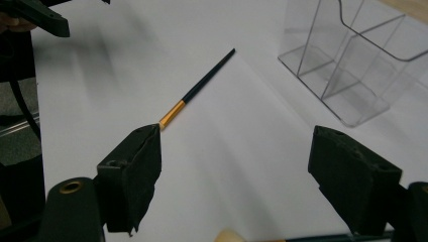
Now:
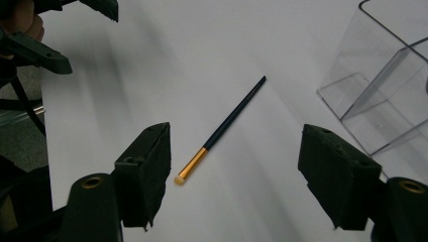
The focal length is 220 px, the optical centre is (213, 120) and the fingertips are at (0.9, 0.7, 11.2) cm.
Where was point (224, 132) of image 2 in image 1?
[201, 89]
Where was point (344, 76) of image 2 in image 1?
[299, 45]
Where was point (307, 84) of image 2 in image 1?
[269, 52]
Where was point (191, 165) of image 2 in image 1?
[169, 115]
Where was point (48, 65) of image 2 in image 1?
[50, 26]
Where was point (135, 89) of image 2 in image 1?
[123, 65]
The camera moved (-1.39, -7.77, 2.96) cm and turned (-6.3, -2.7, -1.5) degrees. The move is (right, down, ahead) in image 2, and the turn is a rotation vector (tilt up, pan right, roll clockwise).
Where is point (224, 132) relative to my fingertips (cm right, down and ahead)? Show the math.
Match in image 1: (201, 89)
Lens distortion: small
Corrected for the turn = (201, 89) rotated by (6.3, 2.7, 1.5) degrees = (212, 64)
Parallax in y = 64 − 132 = -68 px
Pixels from centre = 64 − 120 = -56 px
Depth = (focal length × move down − pixels from centre × move ahead) ÷ parallax = (220 × (-7.77) − (-56) × 2.96) ÷ (-68) = (-1709.4 − (-165.76)) ÷ (-68) = -1543.64 ÷ (-68) = 22.7 cm
Right of the camera = (x − centre x) × depth ÷ focal length = (224 − 213) × 22.7 ÷ 220 = 1.1 cm
Down from the camera = (y − centre y) × depth ÷ focal length = (132 − 120) × 22.7 ÷ 220 = 1.2 cm
From the fingertips = (right, down, depth) − fingertips = (1.1, 1.2, 22.7) − (0.9, 0.7, 11.2) = (0.2, 0.5, 11.5) cm
Between the fingers? no
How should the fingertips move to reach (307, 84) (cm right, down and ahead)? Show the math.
Match in image 1: (269, 52)
Lens distortion: small
Corrected for the turn = (269, 52) rotated by (6.3, 2.7, 1.5) degrees = (285, 25)
Parallax in y = 25 − 84 = -59 px
Pixels from centre = 25 − 120 = -95 px
Depth = (focal length × move down − pixels from centre × move ahead) ÷ parallax = (220 × (-7.77) − (-95) × 2.96) ÷ (-59) = (-1709.4 − (-281.2)) ÷ (-59) = -1428.2 ÷ (-59) = 24.2 cm
Right of the camera = (x − centre x) × depth ÷ focal length = (307 − 213) × 24.2 ÷ 220 = 10.3 cm
Down from the camera = (y − centre y) × depth ÷ focal length = (84 − 120) × 24.2 ÷ 220 = -4.0 cm
From the fingertips = (right, down, depth) − fingertips = (10.3, -4.0, 24.2) − (0.9, 0.7, 11.2) = (9.4, -4.7, 13.0) cm
Between the fingers? no
